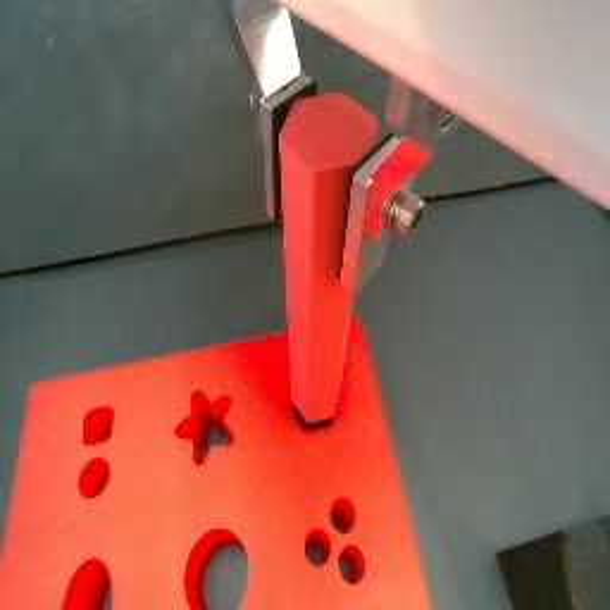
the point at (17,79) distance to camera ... 12.3 inches
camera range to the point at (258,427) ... 9.4 inches
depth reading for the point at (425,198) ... 15.5 inches
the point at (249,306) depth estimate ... 13.3 inches
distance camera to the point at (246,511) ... 8.6 inches
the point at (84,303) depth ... 13.2 inches
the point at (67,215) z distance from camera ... 13.3 inches
